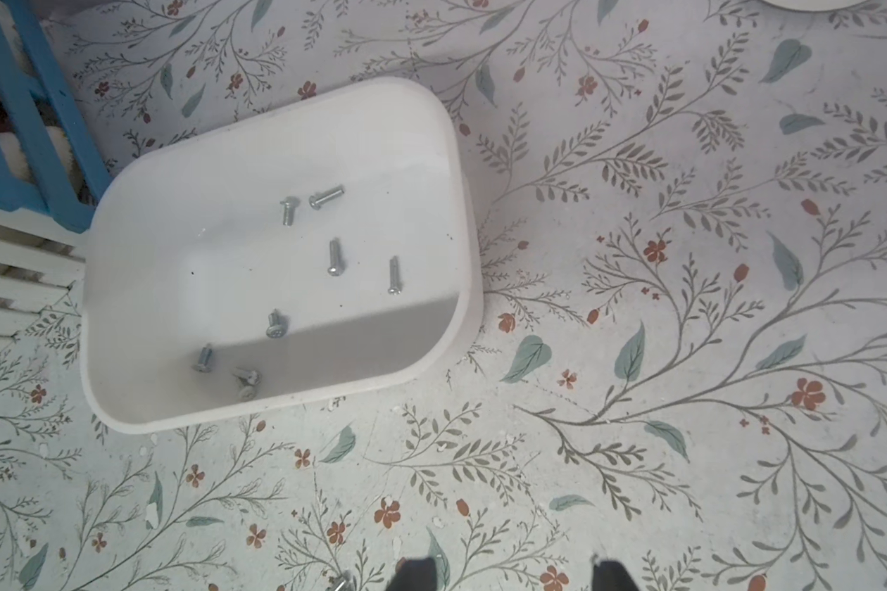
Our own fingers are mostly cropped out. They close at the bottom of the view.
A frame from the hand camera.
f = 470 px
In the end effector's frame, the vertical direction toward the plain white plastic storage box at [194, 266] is down.
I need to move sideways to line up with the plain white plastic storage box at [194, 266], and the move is 239 mm to the left.
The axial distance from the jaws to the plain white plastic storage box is 269 mm.
